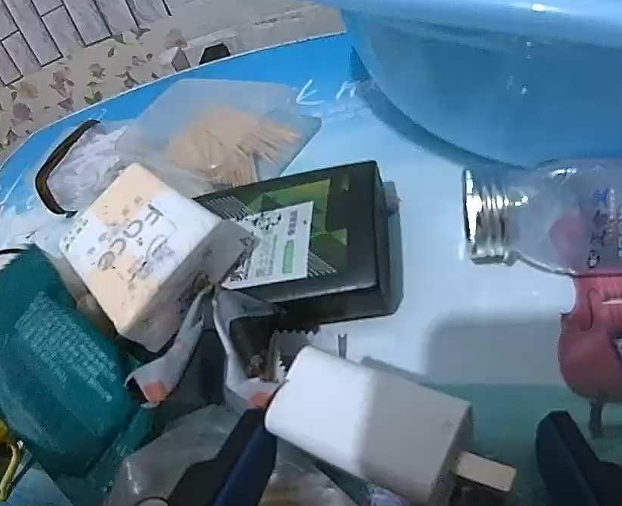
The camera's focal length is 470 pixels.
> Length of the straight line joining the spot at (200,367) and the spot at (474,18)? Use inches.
4.4 inches
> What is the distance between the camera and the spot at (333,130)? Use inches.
8.9 inches
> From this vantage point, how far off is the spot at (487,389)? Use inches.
5.1 inches
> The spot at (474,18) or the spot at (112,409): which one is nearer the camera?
the spot at (474,18)
